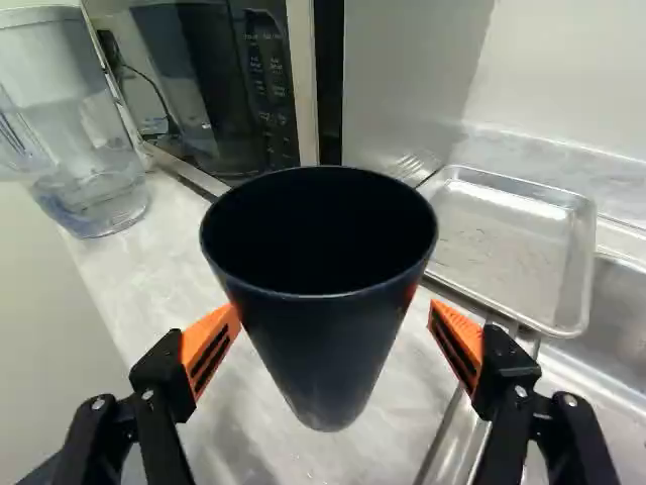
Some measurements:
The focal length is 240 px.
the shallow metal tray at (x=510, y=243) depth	33 cm.
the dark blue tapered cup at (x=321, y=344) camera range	8 cm.
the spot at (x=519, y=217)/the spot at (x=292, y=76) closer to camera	The spot at (x=292, y=76).
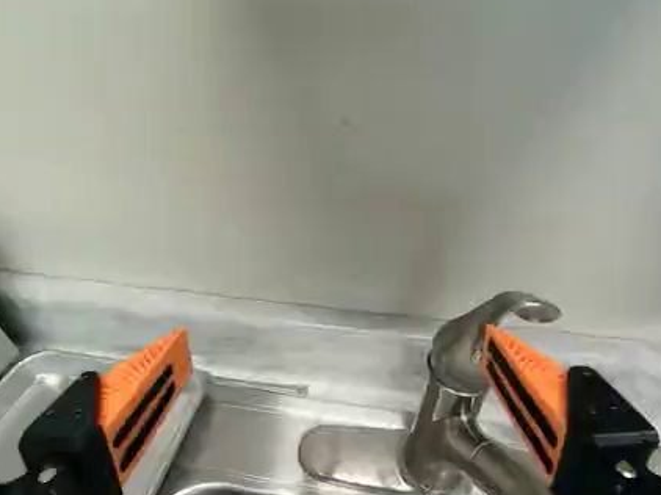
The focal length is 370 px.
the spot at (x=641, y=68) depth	23 cm.
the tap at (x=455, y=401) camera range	26 cm.
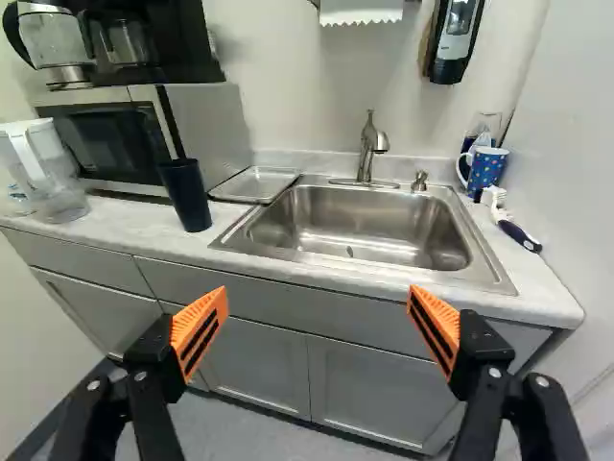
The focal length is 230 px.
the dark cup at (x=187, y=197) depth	54 cm.
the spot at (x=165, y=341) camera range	11 cm.
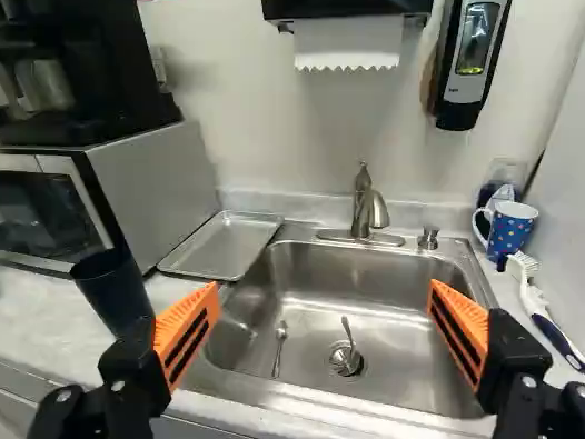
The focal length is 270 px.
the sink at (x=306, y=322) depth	78 cm.
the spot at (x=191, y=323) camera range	15 cm.
